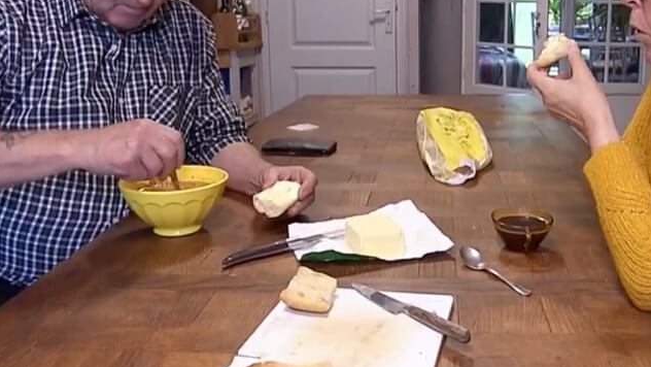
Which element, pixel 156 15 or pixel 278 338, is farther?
pixel 156 15

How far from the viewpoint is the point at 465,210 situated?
1078mm

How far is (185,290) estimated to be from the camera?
0.85 m

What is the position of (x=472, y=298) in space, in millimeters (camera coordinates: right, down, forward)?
(171, 133, 787)

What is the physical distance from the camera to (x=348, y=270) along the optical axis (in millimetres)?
887

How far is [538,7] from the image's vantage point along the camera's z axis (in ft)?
12.4

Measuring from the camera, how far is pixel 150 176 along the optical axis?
0.98m

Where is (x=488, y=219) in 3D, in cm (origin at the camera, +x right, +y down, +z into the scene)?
(25, 6, 104)

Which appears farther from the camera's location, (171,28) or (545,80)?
(171,28)

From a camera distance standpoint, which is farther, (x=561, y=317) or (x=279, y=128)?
(x=279, y=128)

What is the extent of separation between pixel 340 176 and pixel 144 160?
43 centimetres

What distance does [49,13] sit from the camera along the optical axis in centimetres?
123

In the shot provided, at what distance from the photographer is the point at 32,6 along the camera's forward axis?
1.22m

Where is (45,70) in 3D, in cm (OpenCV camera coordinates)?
(-47, -19, 122)

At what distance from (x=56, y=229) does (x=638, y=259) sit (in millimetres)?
934

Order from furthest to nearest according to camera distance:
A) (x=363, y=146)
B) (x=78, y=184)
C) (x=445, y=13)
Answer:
(x=445, y=13) > (x=363, y=146) > (x=78, y=184)

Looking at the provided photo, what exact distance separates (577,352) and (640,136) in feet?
2.04

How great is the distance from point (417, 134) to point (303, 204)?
518mm

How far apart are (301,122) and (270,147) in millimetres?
308

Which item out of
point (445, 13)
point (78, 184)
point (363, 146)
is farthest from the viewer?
point (445, 13)

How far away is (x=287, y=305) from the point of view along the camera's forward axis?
2.54 feet

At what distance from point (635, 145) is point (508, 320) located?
0.58m

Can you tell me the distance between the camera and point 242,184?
1.25 meters
